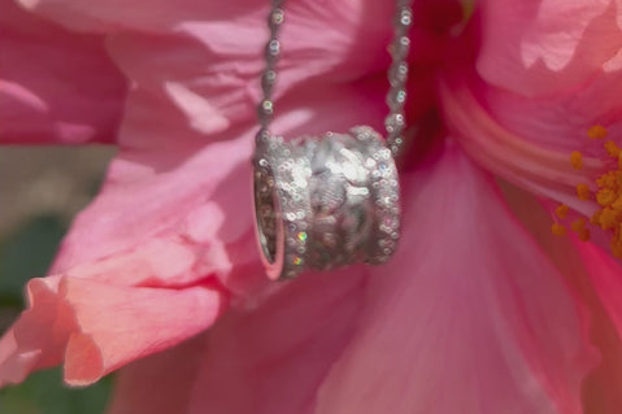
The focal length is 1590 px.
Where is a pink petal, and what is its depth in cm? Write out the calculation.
Position in the image: (190, 192)
Endpoints: (57, 270), (377, 86)
Span in the image = √((377 - 57)² + (270 - 86)²) = 369 px
Physical span ≈ 3.6 cm
Depth = focal length · physical span / span in the image = 1590 · 3.6 / 369 = 15.5 cm
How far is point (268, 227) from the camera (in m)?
0.147
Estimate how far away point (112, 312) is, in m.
0.139
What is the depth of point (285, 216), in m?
0.142
